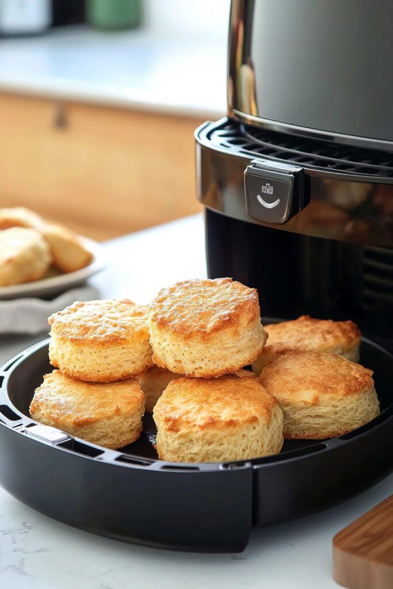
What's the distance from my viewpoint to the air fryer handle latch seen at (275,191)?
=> 75.0 centimetres, roughly.
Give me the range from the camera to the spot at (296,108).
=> I'd say 77.5 centimetres.
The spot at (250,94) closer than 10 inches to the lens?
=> No.
